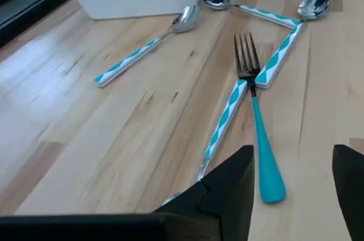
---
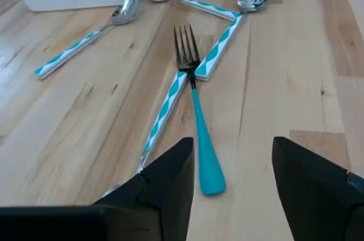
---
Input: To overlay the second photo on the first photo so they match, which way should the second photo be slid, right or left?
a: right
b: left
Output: a
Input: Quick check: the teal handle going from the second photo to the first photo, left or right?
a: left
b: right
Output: b
